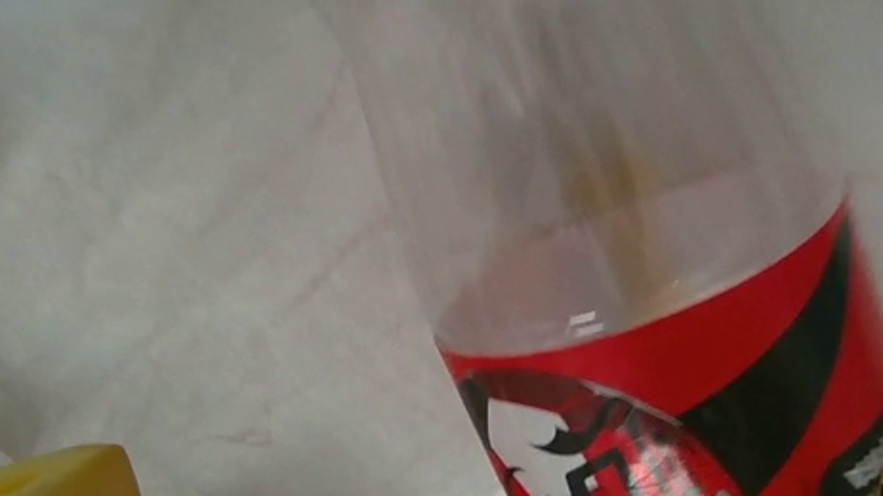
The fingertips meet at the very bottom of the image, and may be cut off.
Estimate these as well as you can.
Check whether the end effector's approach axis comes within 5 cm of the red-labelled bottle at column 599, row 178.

Yep

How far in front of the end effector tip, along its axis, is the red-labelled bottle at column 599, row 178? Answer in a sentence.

The approach-axis offset between the TCP and the red-labelled bottle at column 599, row 178 is 7.9 cm.

